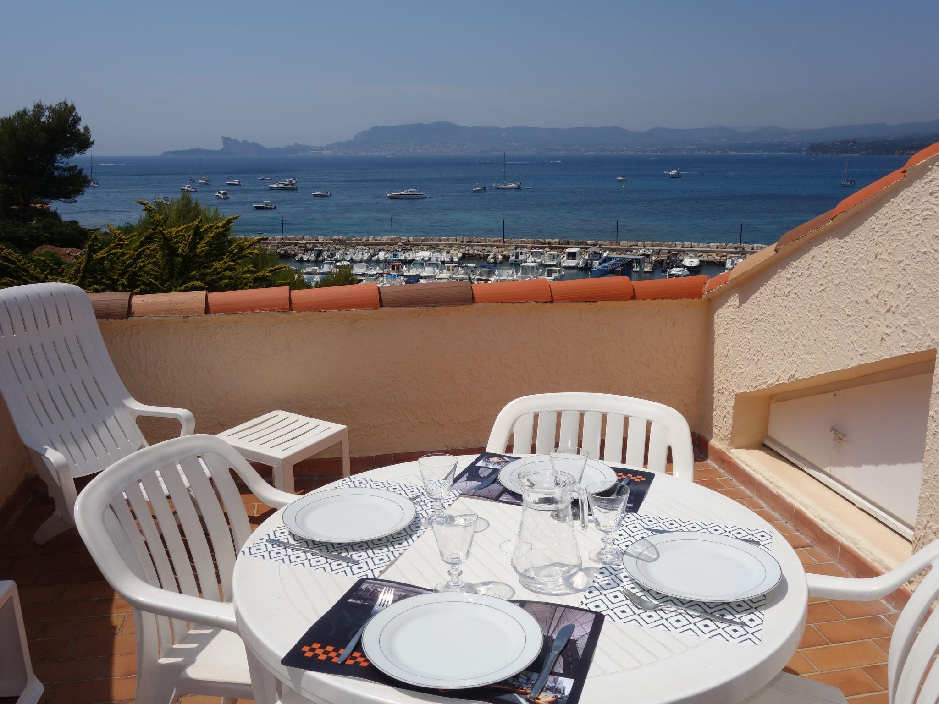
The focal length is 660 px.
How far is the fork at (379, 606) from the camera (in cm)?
110.5
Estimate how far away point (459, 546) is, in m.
1.150
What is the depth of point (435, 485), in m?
1.369
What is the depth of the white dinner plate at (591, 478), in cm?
164.5
